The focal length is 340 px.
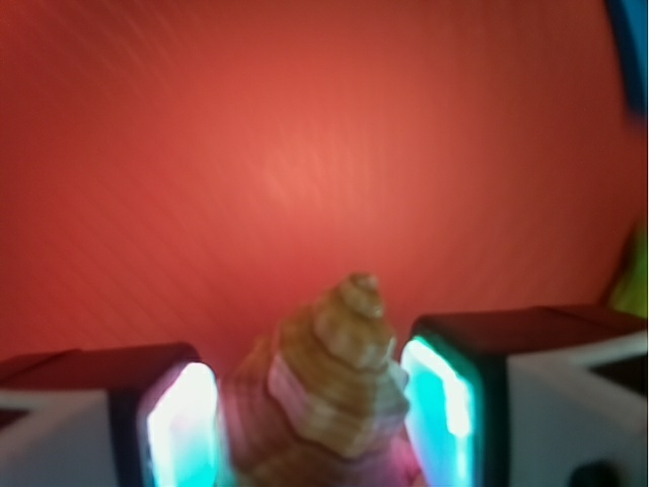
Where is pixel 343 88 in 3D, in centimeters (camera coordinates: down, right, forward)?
(-5.8, 1.3, 11.9)

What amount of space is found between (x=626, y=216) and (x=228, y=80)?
0.16 metres

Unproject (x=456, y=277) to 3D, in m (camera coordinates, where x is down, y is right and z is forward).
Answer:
(0.011, 0.055, 0.124)

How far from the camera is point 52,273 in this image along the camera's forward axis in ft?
0.40

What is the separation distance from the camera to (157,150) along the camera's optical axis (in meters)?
0.12

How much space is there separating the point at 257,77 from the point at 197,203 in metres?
0.05

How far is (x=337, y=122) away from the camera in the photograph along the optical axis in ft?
0.39

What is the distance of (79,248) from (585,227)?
0.639 feet

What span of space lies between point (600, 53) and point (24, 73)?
0.23 meters

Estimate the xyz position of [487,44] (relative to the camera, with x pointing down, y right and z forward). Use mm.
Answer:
(-77, 67, 118)

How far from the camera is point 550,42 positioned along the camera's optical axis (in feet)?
0.39

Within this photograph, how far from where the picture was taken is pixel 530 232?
0.402ft

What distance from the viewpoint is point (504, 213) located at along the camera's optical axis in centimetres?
12.2

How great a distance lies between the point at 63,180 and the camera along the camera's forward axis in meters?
0.12

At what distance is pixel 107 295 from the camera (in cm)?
12.4

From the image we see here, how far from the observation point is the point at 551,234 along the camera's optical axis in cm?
12.3

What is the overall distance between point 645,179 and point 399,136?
0.347 ft

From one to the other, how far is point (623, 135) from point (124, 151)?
0.20 metres
